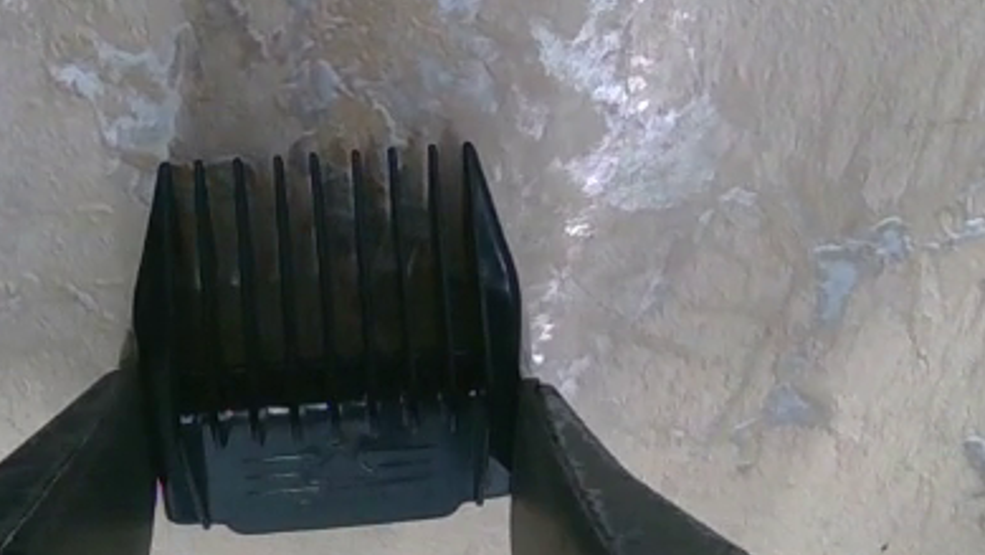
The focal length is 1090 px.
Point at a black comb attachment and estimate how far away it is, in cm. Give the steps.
Location: (327, 277)
Edge pixels: (137, 354), (521, 328)
Apparent size = √((521 - 137)² + (354 - 328)²) = 385 px
True size ≈ 4.8 cm
Distance from the camera = focal length × true size / apparent size = 1090 × 4.8 / 385 = 13.6 cm
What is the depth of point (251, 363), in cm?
13.4
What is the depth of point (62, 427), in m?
0.119
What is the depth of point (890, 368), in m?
0.161
